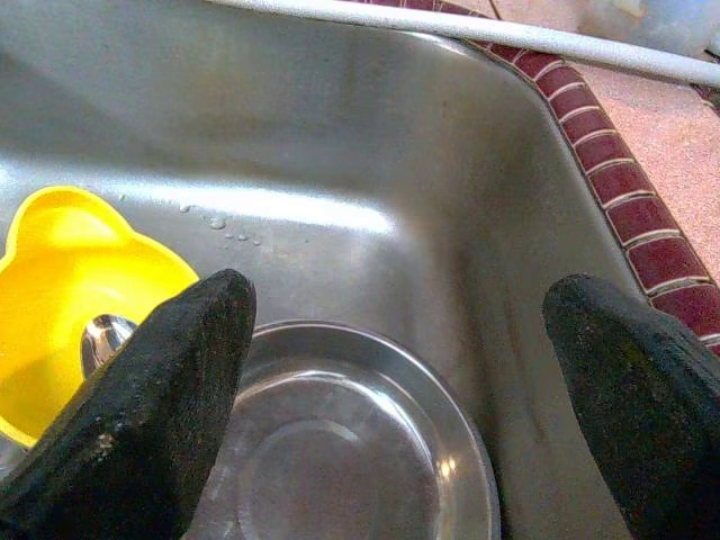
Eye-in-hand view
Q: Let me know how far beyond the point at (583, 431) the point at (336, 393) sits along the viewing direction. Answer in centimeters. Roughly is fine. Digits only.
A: 18
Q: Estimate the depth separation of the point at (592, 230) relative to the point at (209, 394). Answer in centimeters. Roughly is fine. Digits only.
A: 10
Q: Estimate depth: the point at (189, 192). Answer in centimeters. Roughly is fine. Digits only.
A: 33
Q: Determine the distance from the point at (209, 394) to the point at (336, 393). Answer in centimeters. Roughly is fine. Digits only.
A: 20
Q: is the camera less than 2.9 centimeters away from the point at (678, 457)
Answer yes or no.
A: no
